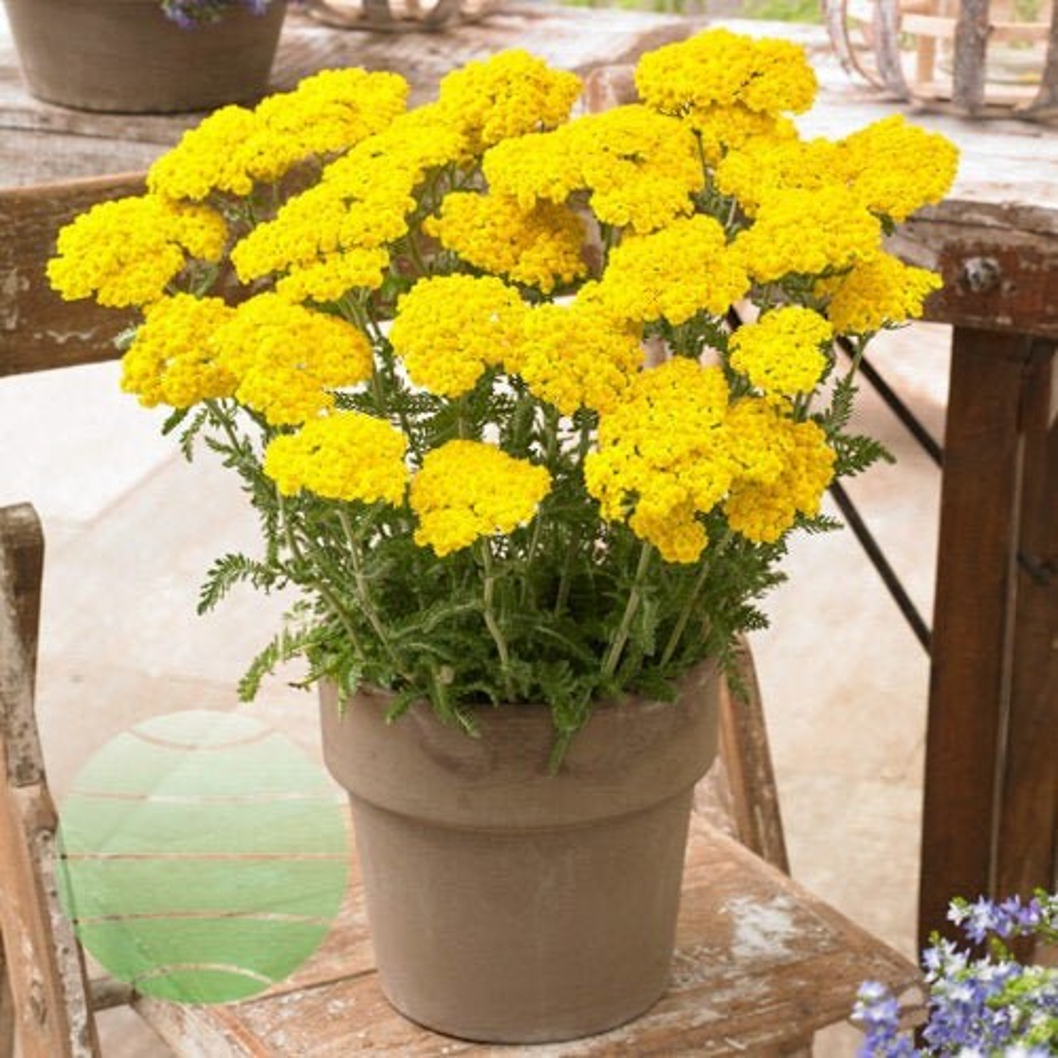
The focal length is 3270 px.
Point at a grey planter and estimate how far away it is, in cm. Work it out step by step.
Location: (521, 858)
Opposite edges: (369, 896), (686, 819)
Size in the image = √((686 − 369)² + (896 − 819)²) = 326 px
Actual size ≈ 15.8 cm
Depth = focal length × actual size ÷ size in the image = 3270 × 15.8 ÷ 326 = 158.5 cm
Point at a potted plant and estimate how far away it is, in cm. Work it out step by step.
Location: (517, 462)
Opposite edges: (500, 1037), (525, 56)
Size in the image = √((525 − 500)² + (1037 − 56)²) = 981 px
Actual size ≈ 45.2 cm
Depth = focal length × actual size ÷ size in the image = 3270 × 45.2 ÷ 981 = 150.7 cm
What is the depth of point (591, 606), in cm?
158.0
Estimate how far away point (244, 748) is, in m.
1.919
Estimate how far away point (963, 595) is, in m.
2.088
